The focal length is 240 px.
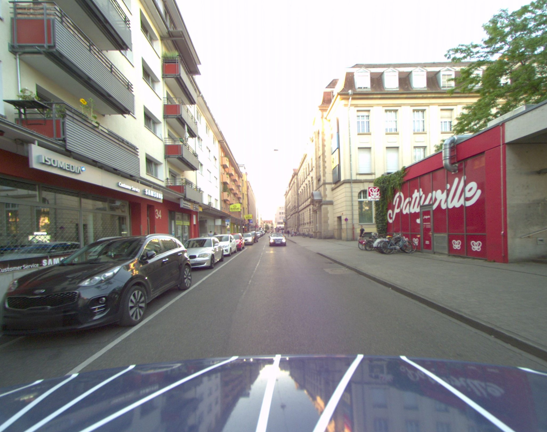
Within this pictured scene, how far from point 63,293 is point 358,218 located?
93.2 feet

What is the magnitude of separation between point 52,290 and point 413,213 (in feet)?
50.7

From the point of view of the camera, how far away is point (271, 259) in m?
13.9

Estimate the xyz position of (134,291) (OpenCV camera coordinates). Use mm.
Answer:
(-2519, 1365, 4356)

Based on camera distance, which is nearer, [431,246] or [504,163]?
[504,163]

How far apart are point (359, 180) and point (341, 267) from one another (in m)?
20.5

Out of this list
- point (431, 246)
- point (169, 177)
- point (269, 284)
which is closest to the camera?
point (269, 284)

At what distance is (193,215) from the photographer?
74.9 ft

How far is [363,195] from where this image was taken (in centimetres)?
2946

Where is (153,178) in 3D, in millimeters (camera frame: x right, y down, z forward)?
(-7902, -2449, 16400)

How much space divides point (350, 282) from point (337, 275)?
4.13 feet

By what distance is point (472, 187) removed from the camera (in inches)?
390

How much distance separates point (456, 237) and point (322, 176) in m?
25.6

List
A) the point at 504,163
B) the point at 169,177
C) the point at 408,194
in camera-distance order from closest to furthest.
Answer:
the point at 504,163 < the point at 408,194 < the point at 169,177

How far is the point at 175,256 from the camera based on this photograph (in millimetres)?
6571

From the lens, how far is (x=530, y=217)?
326 inches

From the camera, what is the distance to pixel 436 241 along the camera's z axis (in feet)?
39.1

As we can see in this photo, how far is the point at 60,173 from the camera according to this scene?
7177 mm

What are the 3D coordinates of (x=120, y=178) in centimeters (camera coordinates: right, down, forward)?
(-637, -155, 1039)

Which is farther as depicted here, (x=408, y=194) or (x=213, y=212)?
(x=213, y=212)

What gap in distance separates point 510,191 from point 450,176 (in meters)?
2.95

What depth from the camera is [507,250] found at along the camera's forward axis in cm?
824

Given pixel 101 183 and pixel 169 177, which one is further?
pixel 169 177
